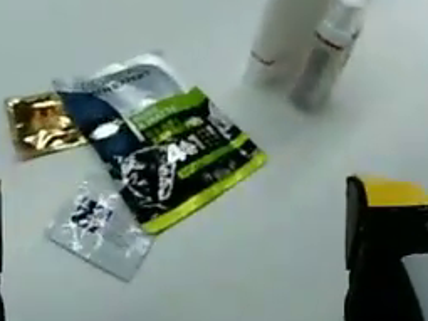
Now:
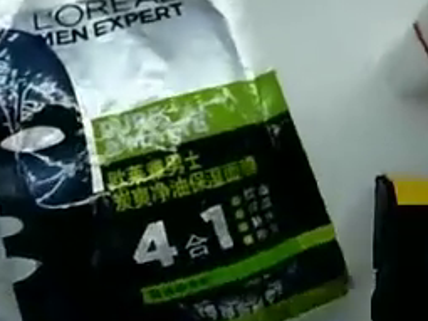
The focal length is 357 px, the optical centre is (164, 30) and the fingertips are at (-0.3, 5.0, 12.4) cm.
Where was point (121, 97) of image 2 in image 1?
[137, 107]
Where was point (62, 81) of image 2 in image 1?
[108, 107]
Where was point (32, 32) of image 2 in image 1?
[84, 92]
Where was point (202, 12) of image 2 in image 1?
[158, 72]
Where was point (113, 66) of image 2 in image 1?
[129, 98]
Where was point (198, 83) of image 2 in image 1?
[167, 95]
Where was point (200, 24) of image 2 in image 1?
[159, 77]
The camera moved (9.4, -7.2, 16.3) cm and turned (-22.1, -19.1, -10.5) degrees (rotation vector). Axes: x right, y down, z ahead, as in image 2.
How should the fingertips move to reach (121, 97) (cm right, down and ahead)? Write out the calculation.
Same point in image 1: (137, 107)
Lens distortion: small
With the camera's turn undone = (137, 107) rotated by (22.1, 19.1, 10.5) degrees = (258, -28)
Shift in x = 258 - 121 = 137 px
Pixels from centre = 258 - 164 = 94 px
Depth = (focal length · move right - pixels from centre · move ahead) / shift = (357 · 9.4 - 94 · 16.3) / 137 = (3355.8 - 1532.2) / 137 = 1823.6 / 137 = 13.3 cm
Right of the camera = (x - centre x) · depth / focal length = (121 - 164) · 13.3 / 357 = -1.6 cm
Down from the camera = (y - centre y) · depth / focal length = (97 - 30) · 13.3 / 357 = 2.5 cm
Offset = (right, down, depth) - fingertips = (-1.6, 2.5, 13.3) - (-0.3, 5.0, 12.4) = (-1.3, -2.5, 0.9) cm
Between the fingers? no
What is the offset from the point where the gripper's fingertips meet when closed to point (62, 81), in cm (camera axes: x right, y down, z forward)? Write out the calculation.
Same point in image 1: (108, 107)
Lens distortion: small
With the camera's turn undone = (108, 107) rotated by (22.1, 19.1, 10.5) degrees = (229, -33)
Shift in x = 229 - 62 = 167 px
Pixels from centre = 229 - 164 = 65 px
Depth = (focal length · move right - pixels from centre · move ahead) / shift = (357 · 9.4 - 65 · 16.3) / 167 = (3355.8 - 1059.5) / 167 = 2296.3 / 167 = 13.8 cm
Right of the camera ≈ -4.1 cm
Down from the camera ≈ 2.1 cm
Offset = (right, down, depth) - fingertips = (-4.1, 2.1, 13.8) - (-0.3, 5.0, 12.4) = (-3.8, -2.9, 1.4) cm
Between the fingers? no
